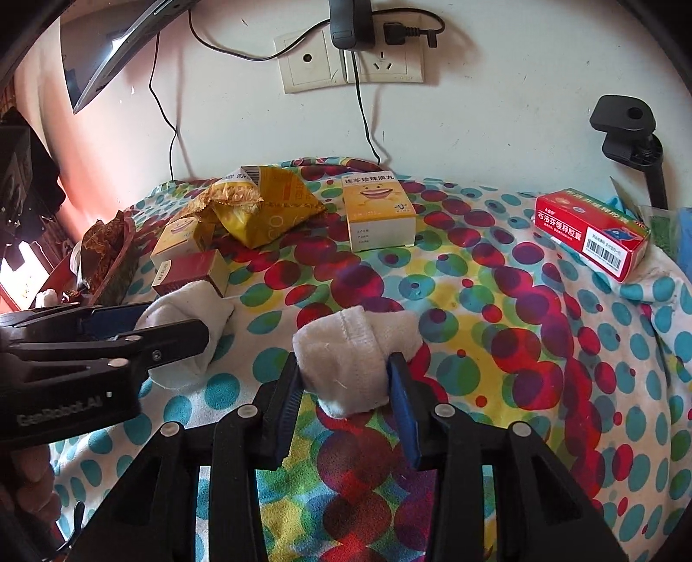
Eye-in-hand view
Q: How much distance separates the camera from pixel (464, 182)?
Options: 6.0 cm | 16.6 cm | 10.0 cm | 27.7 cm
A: 27.7 cm
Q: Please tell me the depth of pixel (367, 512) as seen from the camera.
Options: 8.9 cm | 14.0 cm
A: 8.9 cm
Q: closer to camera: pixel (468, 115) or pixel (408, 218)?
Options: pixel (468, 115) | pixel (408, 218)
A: pixel (408, 218)
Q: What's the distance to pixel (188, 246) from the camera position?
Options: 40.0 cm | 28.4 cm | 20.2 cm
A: 20.2 cm
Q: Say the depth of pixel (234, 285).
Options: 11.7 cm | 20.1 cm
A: 20.1 cm
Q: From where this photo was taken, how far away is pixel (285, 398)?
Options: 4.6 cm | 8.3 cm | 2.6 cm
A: 8.3 cm
